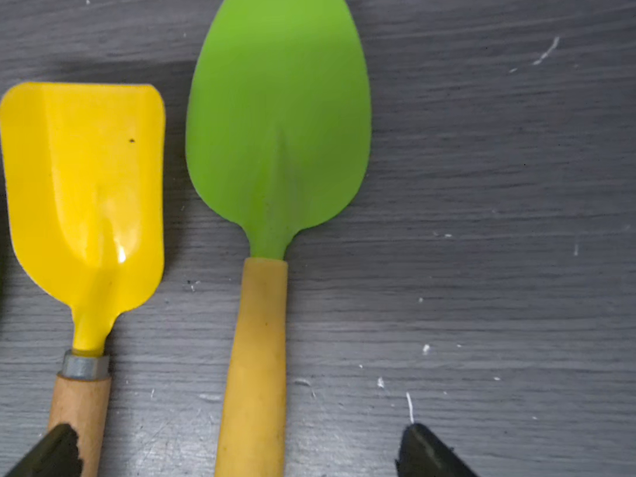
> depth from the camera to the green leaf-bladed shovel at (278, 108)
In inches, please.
approximately 5.7 in
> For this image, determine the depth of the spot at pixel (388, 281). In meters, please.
approximately 0.160 m
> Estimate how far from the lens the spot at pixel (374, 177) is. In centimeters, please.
approximately 15.8 cm
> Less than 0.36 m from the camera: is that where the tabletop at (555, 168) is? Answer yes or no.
yes
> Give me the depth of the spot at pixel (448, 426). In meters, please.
approximately 0.163 m
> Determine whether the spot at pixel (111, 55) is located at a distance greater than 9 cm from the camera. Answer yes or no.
yes
